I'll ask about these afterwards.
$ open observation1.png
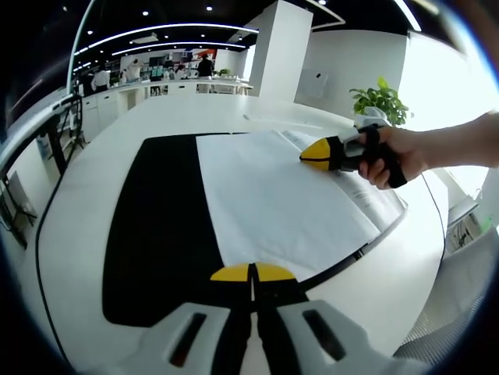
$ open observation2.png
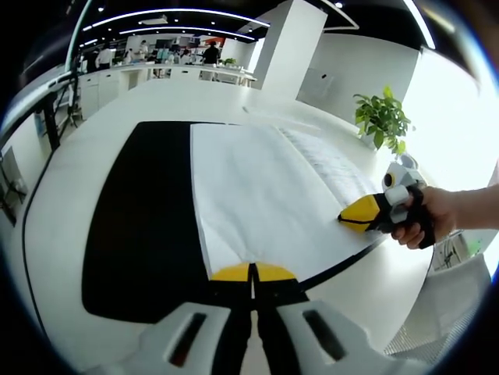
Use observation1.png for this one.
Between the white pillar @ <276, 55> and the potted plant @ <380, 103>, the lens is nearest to the potted plant.
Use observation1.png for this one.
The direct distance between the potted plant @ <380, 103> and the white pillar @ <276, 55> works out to 92 inches.
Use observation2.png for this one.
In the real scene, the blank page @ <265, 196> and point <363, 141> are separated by 34 inches, point to point.
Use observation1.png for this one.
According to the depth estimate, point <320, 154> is 9 inches from the camera.
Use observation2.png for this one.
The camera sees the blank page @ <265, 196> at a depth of 7 inches.
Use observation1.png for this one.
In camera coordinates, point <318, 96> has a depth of 107 inches.
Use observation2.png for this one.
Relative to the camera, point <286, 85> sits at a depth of 99 inches.
